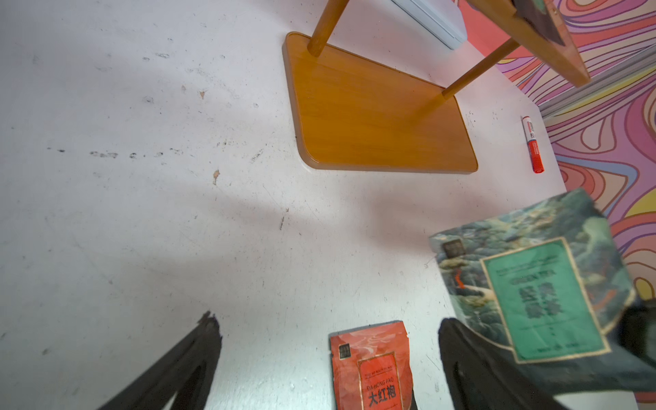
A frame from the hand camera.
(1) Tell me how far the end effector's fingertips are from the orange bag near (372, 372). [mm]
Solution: 114 millimeters
